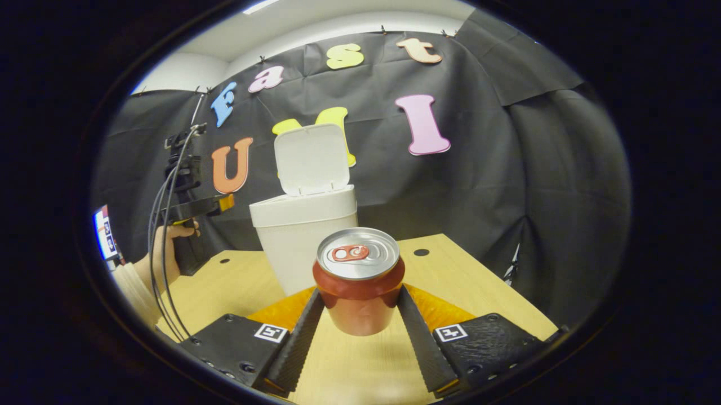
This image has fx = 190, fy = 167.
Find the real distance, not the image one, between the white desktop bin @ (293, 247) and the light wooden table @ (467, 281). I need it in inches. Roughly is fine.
16 inches

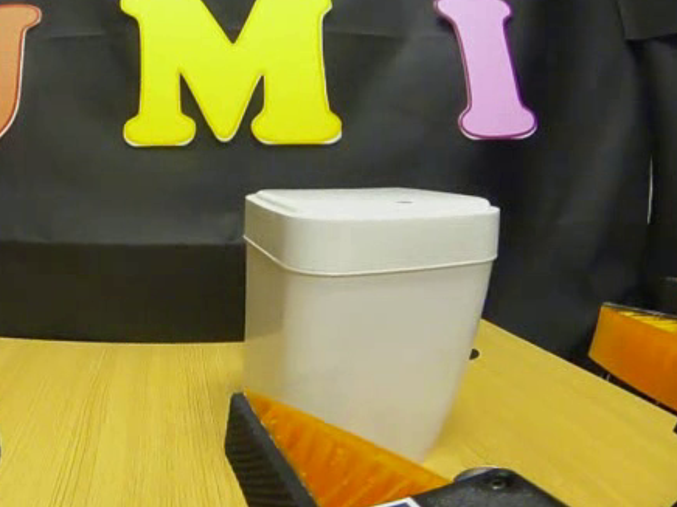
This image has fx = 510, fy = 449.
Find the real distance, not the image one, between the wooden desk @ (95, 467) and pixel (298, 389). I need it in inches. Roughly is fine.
8 inches

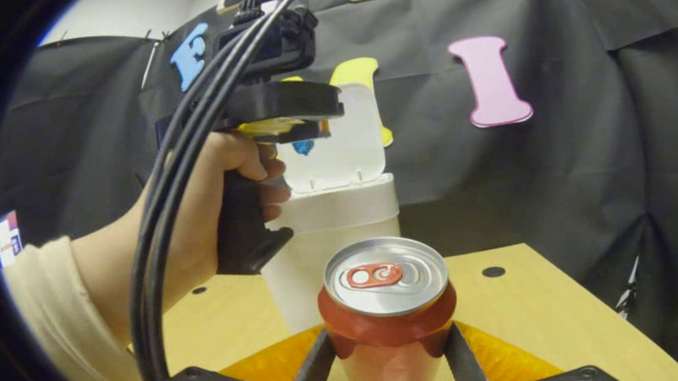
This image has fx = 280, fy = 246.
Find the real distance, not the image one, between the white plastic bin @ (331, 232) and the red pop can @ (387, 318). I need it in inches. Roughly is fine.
8 inches

